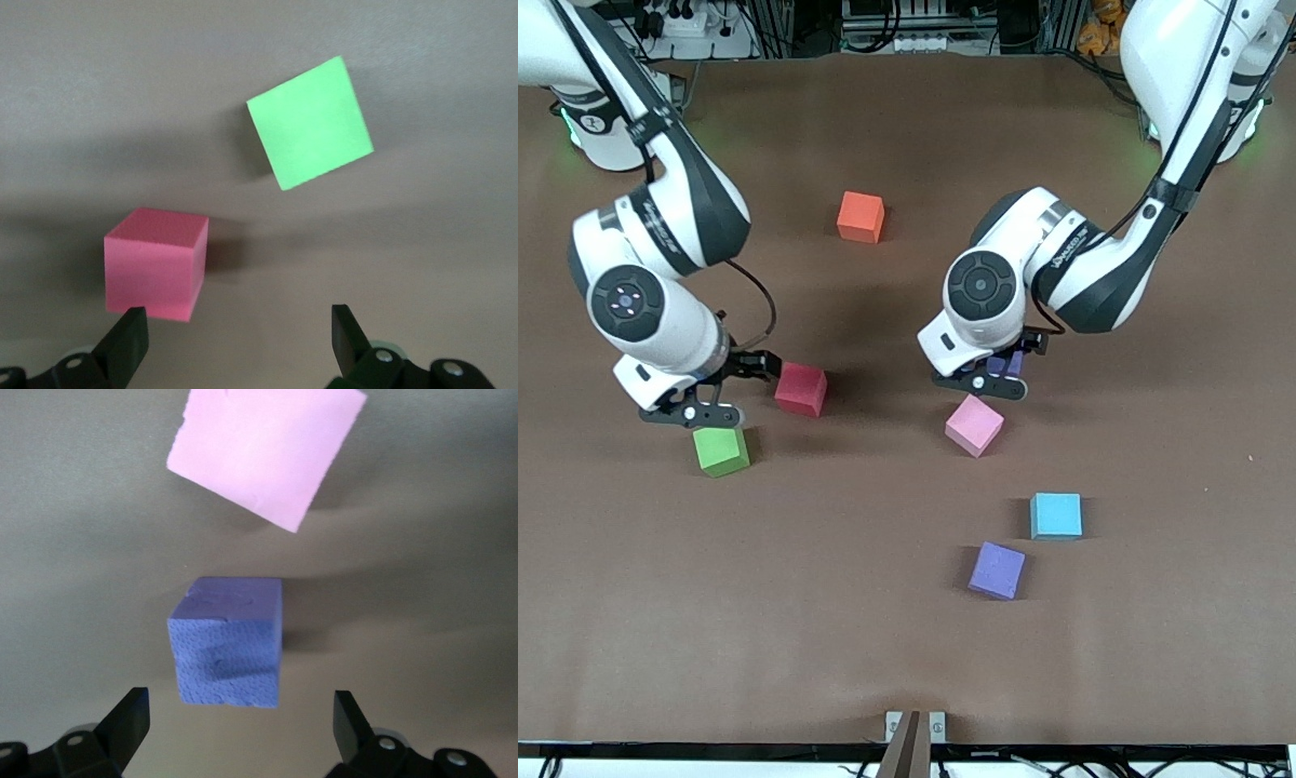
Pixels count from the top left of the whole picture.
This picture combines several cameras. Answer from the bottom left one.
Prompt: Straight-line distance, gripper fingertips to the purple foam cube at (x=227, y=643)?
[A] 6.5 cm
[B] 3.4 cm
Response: [B] 3.4 cm

